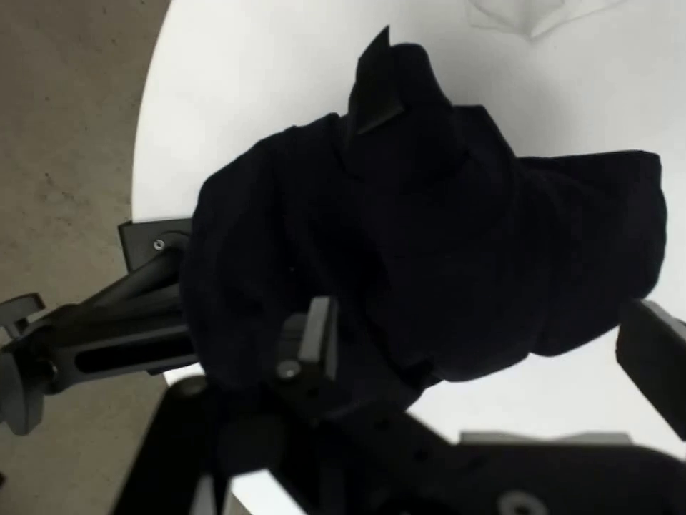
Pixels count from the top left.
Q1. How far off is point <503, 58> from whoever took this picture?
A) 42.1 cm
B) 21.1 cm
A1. A) 42.1 cm

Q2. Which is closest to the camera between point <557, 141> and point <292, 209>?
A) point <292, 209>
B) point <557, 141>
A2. A) point <292, 209>

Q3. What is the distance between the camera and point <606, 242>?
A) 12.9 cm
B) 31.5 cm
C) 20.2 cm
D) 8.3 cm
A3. C) 20.2 cm

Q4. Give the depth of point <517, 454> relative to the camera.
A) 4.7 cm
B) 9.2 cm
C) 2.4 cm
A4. B) 9.2 cm

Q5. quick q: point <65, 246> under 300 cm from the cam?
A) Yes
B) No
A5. A) Yes

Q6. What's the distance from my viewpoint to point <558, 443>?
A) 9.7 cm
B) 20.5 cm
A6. A) 9.7 cm

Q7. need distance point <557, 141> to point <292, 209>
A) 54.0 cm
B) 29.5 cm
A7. B) 29.5 cm

